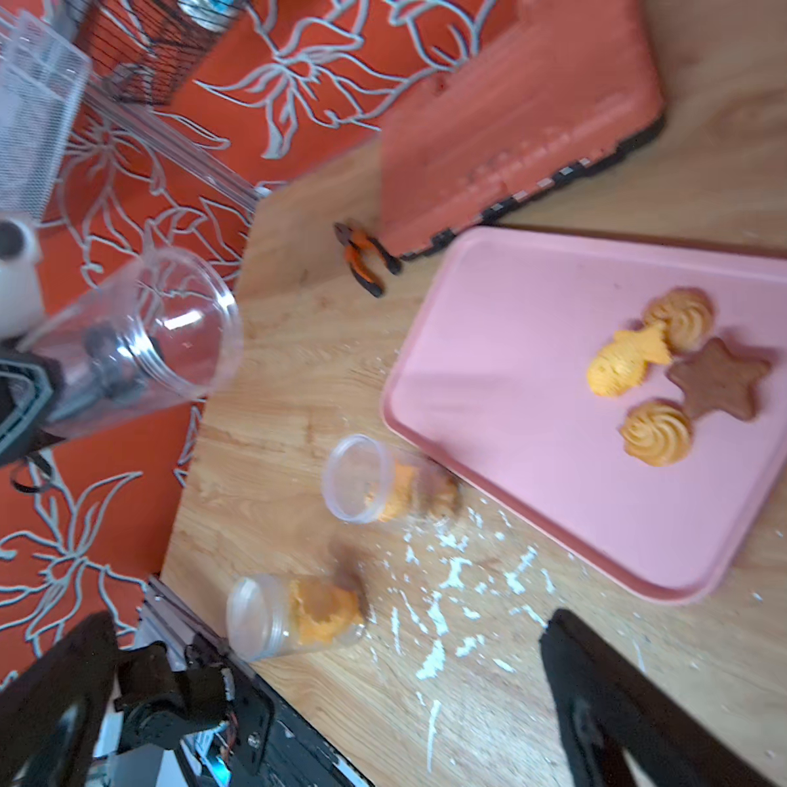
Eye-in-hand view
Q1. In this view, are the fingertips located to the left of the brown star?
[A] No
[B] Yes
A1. [B] Yes

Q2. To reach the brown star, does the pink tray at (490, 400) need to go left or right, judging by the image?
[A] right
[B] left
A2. [A] right

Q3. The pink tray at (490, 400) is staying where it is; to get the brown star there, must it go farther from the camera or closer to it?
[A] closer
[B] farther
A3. [B] farther

